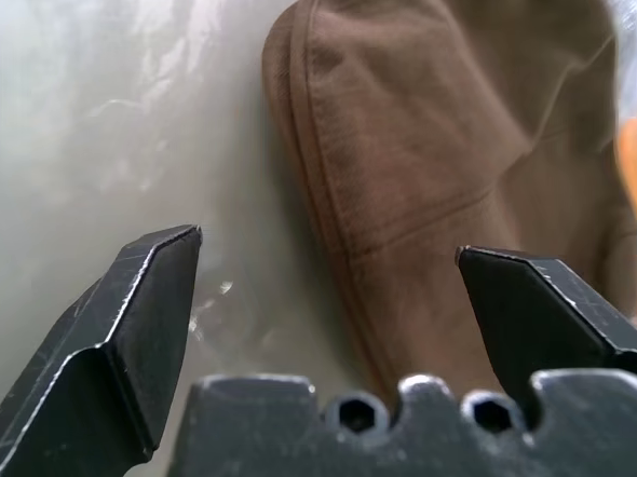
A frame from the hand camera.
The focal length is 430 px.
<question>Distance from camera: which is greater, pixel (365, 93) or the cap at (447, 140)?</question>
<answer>The cap at (447, 140).</answer>
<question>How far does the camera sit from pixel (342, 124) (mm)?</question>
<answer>About 109 millimetres.</answer>
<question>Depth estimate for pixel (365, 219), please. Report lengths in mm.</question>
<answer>About 111 millimetres.</answer>
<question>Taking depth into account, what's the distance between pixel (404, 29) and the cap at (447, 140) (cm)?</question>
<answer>About 3.7 centimetres.</answer>
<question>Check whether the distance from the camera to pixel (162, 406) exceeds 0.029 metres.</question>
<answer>Yes.</answer>
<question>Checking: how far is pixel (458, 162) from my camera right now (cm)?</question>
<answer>About 13.8 centimetres.</answer>
